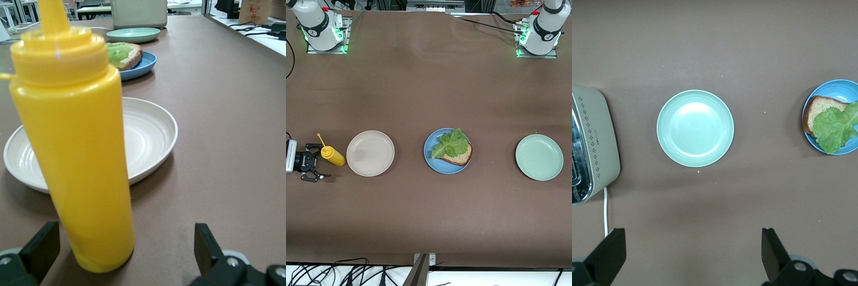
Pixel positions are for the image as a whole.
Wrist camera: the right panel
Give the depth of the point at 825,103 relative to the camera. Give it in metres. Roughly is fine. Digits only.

0.60

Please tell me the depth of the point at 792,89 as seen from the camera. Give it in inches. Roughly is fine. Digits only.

24

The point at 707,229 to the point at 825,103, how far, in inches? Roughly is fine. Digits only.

18

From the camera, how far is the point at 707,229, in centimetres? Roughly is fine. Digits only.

65

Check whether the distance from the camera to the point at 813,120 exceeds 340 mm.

Yes

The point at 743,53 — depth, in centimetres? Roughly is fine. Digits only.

60

